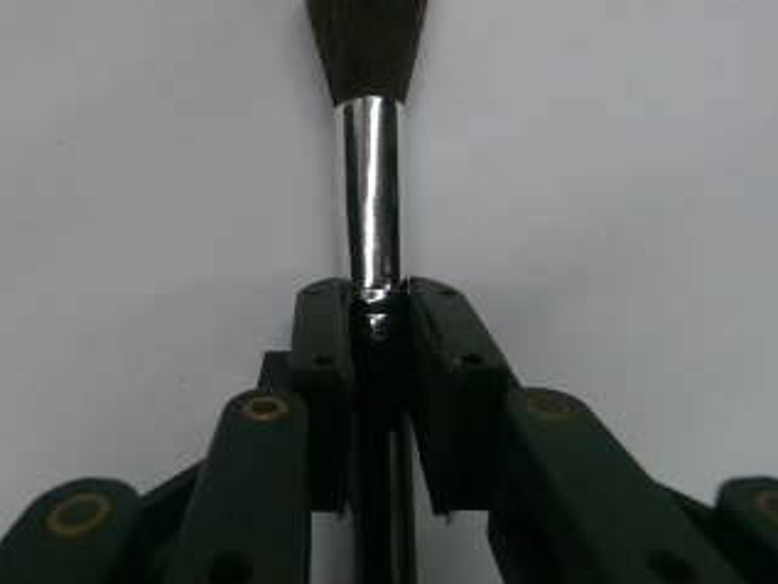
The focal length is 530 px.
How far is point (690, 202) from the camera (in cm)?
11.0
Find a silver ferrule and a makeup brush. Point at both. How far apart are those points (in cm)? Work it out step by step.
Silver ferrule: pixel (369, 128), depth ≈ 8.9 cm
Makeup brush: pixel (366, 30), depth ≈ 9.0 cm
Offset across the image ≈ 1.7 cm
Depth offset = 9.0 - 8.9 = 0.1 cm
Distance = √(offset across the image² + depth offset²) = √(1.7² + 0.1²) = 1.7 cm
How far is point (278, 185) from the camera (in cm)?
11.1
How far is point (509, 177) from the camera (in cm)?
11.0
